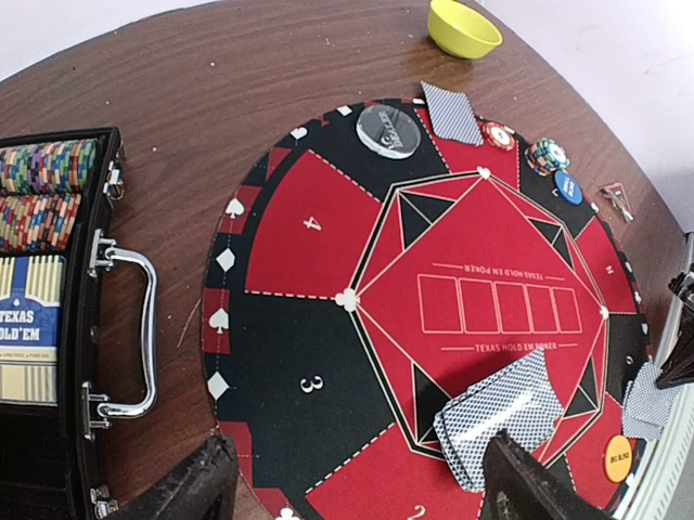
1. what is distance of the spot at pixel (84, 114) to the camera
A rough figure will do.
0.24 m
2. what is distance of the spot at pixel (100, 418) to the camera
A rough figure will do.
0.16 m
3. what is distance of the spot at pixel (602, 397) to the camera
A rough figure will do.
0.29 m
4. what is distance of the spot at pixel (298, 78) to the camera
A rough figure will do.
0.33 m
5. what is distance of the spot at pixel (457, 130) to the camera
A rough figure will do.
0.36 m
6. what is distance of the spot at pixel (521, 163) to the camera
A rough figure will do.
0.38 m
